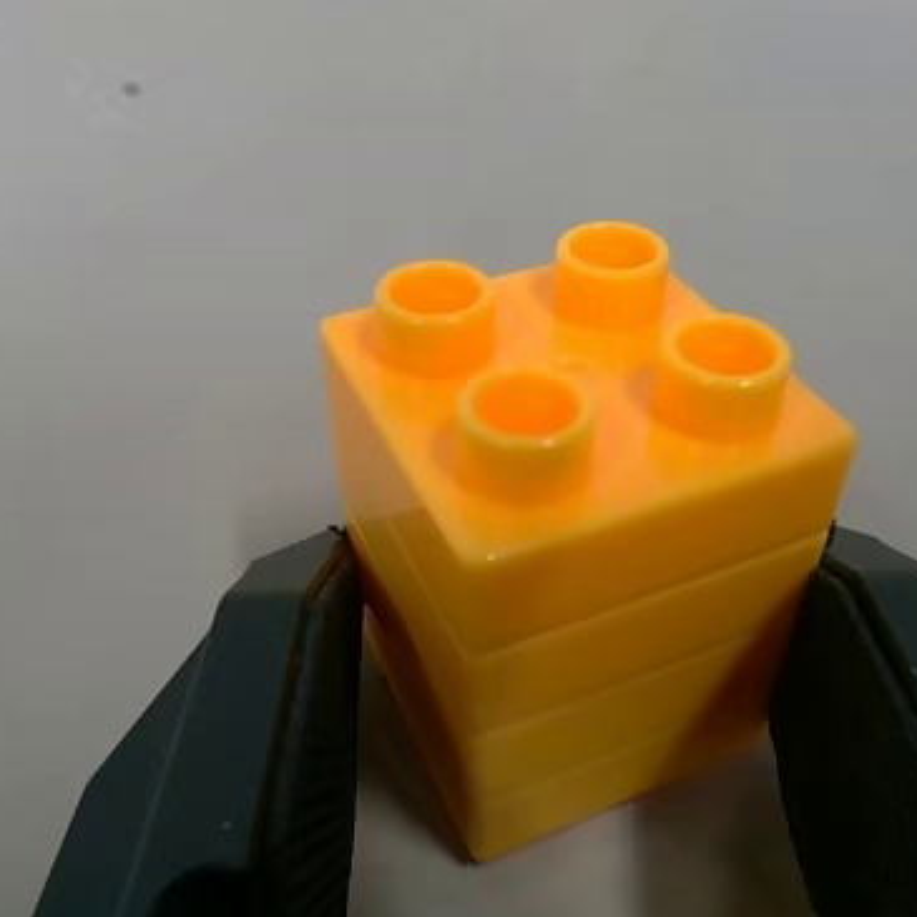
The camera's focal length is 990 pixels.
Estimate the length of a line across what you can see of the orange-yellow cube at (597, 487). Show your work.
Real size ≈ 4.9 cm
Opposite edges: (548, 266), (664, 783)
Size in pixels = sqrt((664 - 548)^2 + (783 - 266)^2) = 530 px
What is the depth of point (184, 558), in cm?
10.8
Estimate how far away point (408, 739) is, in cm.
9.6
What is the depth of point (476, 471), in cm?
7.0
